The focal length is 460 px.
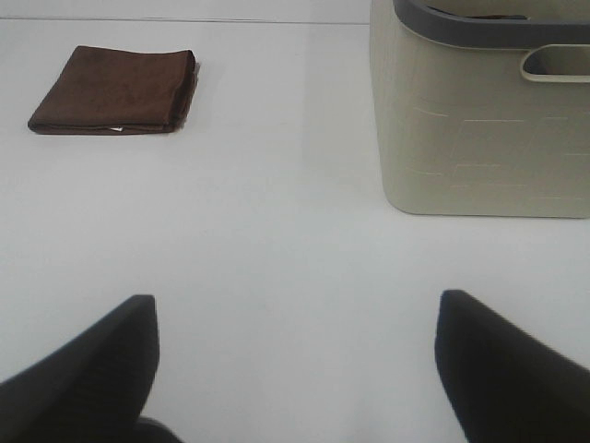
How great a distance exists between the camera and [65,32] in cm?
70.2

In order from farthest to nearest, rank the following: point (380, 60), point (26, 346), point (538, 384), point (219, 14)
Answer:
point (219, 14)
point (380, 60)
point (26, 346)
point (538, 384)

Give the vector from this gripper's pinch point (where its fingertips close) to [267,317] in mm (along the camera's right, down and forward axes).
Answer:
(-23, 63, 269)

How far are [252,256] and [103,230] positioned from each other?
15.1 centimetres

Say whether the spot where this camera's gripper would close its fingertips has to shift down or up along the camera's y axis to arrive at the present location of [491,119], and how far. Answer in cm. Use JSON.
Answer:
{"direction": "up", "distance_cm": 9.8}

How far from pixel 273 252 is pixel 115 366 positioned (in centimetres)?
34.0

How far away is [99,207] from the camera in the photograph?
1.553 ft

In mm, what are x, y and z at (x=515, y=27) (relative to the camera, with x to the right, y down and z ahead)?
(142, -115, 301)

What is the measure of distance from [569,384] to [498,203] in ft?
1.27

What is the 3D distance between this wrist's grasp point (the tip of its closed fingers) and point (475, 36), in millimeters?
264

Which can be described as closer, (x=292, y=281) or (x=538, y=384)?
(x=538, y=384)

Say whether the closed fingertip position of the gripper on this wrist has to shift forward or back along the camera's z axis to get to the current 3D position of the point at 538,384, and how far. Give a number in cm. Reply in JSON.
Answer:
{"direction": "back", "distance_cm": 4.3}

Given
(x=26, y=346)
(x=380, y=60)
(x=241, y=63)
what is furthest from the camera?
(x=241, y=63)

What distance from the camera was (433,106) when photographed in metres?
0.36

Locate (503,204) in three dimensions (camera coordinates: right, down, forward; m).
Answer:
(0.195, -0.001, 0.433)

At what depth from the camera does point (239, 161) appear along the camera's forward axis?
0.51 meters

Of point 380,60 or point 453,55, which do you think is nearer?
point 453,55

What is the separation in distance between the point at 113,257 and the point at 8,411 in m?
0.39

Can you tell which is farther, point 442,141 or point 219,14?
point 219,14

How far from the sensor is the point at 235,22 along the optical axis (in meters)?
0.71

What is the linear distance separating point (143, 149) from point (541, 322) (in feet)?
1.42

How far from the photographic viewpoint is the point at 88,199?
0.48m

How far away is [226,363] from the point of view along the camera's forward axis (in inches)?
14.36

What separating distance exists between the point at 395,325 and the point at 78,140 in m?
0.41

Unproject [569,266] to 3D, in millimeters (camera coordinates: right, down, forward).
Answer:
(244, 54, 415)

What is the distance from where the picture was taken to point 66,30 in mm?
704

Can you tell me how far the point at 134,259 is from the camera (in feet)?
1.41
